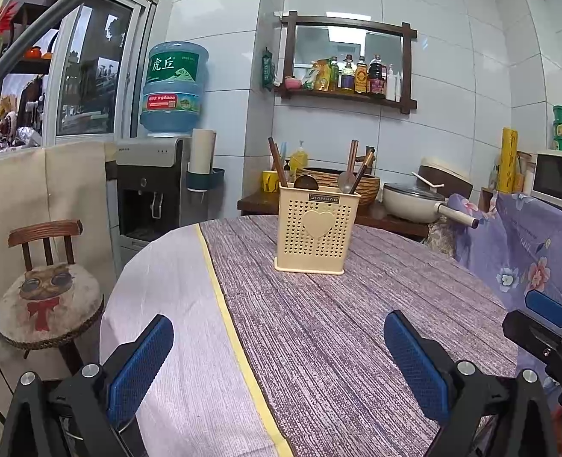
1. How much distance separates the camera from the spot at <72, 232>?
Estimated at 0.573 metres.
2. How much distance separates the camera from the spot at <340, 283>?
Estimated at 0.451 metres.
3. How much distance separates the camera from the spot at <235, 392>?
Estimated at 0.210 metres.
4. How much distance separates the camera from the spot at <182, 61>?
Estimated at 0.804 metres.
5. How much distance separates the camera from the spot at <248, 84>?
Estimated at 0.989 metres.
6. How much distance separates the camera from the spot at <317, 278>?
Estimated at 0.462 metres.
